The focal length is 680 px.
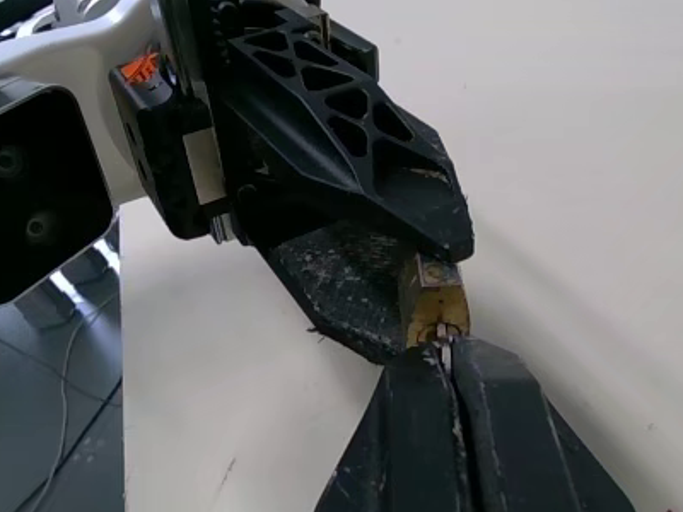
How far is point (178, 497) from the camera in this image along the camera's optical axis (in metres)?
0.221

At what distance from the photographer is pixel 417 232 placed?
106 mm

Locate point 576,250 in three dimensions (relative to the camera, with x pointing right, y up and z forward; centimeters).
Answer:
(8.5, 0.2, 23.7)

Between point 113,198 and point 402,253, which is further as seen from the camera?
point 113,198

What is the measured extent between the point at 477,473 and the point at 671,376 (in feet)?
0.477

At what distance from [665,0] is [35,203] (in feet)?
1.094

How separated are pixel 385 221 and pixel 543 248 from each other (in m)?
0.151

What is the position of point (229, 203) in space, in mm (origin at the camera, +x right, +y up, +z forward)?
(-26, 12, 160)

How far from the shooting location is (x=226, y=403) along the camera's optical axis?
0.247 metres

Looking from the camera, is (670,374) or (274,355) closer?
(670,374)

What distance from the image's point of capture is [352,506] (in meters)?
0.061

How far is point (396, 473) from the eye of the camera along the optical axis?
62mm

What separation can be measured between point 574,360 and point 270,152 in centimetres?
12.8

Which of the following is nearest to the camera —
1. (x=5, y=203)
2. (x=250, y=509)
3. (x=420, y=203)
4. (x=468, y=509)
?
(x=468, y=509)

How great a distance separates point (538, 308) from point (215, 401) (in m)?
0.124

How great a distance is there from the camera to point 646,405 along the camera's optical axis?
0.591 ft

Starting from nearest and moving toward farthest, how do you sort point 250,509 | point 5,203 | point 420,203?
1. point 420,203
2. point 5,203
3. point 250,509

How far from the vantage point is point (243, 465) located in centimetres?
22.1

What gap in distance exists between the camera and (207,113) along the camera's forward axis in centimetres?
14.3

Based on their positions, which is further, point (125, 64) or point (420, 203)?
point (125, 64)

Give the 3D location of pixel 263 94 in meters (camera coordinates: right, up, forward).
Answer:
(-0.015, 0.031, 0.131)

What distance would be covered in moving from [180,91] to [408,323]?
0.233 feet

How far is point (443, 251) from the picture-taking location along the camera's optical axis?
105 mm
